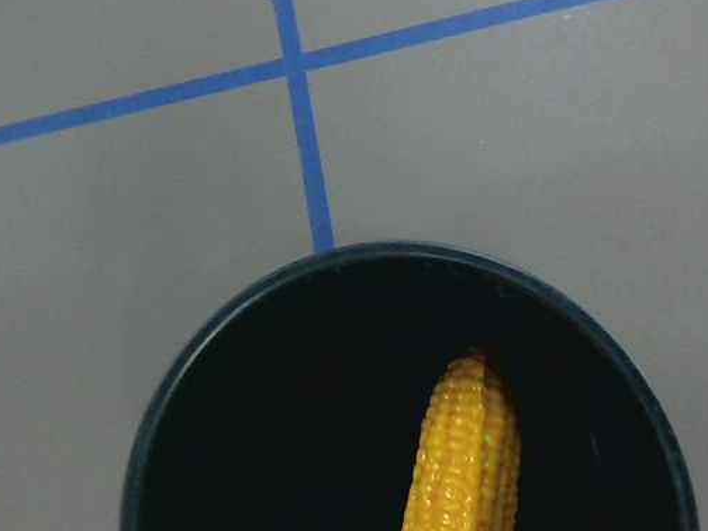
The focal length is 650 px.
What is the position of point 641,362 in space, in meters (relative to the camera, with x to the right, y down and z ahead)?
(0.122, 0.041, 0.271)

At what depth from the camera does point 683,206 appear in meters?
0.279

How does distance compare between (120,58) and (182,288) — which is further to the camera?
(120,58)

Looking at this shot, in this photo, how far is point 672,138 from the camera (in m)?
0.285

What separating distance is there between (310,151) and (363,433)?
13.5 cm

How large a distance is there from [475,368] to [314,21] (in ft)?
0.636

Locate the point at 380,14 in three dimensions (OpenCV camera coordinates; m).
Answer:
(0.013, -0.125, 0.322)

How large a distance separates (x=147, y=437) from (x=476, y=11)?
0.789 feet

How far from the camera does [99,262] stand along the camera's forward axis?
0.326 metres

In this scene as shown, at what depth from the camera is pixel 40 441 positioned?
12.35 inches

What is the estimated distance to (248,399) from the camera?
262 millimetres

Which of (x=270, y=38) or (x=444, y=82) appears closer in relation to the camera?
(x=444, y=82)

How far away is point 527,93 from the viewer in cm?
30.1

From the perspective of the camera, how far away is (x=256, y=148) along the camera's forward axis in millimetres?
321

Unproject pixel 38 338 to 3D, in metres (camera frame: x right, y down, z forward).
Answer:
(-0.153, 0.036, 0.324)

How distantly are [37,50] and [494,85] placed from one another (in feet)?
0.798

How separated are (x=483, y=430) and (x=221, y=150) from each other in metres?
0.186

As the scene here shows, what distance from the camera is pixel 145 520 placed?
0.227 meters

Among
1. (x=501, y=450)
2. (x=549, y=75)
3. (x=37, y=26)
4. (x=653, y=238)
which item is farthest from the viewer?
(x=37, y=26)

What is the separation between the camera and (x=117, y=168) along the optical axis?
0.333 m

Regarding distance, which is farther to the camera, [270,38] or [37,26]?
[37,26]

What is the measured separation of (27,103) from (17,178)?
0.135 feet

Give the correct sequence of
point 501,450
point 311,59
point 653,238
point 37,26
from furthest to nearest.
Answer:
1. point 37,26
2. point 311,59
3. point 653,238
4. point 501,450
